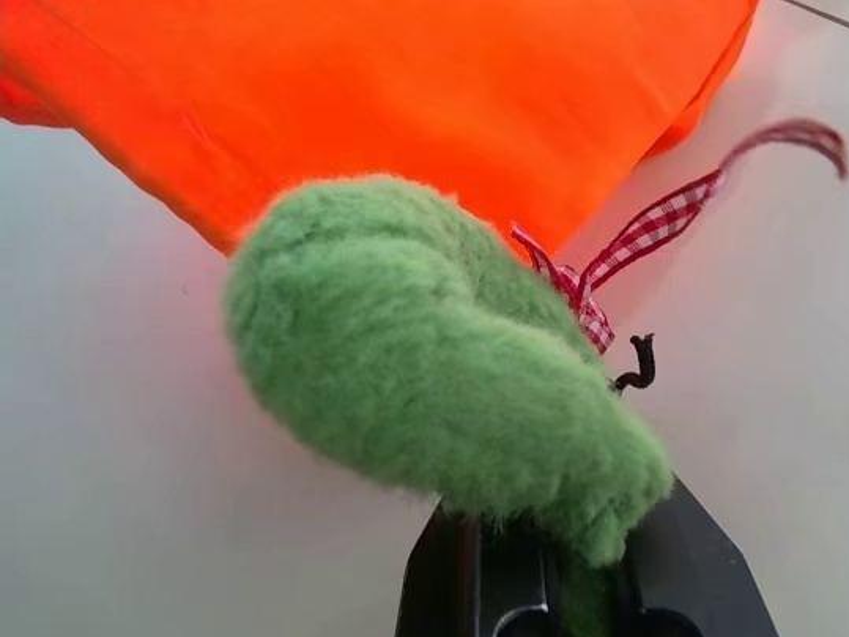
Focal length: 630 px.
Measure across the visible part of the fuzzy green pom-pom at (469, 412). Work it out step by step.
True size: about 5.0 cm
Opposite edges: (272, 206), (615, 563)
Apparent size = sqrt((615 - 272)^2 + (563 - 206)^2) = 495 px
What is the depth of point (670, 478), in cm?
6.8
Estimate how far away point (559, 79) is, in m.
0.145
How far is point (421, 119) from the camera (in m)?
0.130
